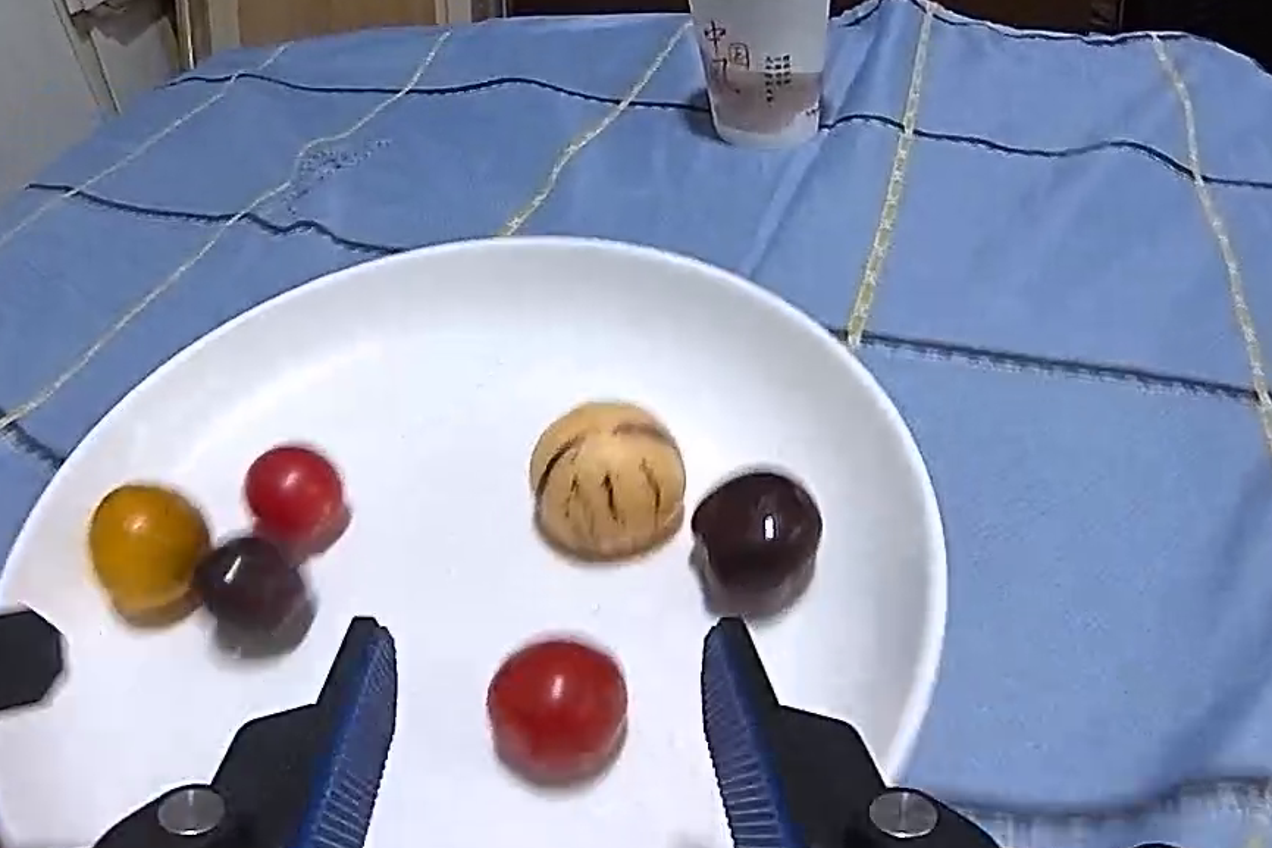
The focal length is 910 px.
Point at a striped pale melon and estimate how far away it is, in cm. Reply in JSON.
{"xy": [610, 497], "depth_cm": 22.6}
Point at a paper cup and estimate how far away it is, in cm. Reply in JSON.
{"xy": [761, 43], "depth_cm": 37.5}
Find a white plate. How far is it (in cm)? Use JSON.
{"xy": [431, 325], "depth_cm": 31.1}
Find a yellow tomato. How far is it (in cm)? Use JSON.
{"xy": [149, 540], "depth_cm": 23.2}
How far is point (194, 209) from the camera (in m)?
0.470
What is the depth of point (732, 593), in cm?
21.7
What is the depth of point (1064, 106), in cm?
40.7
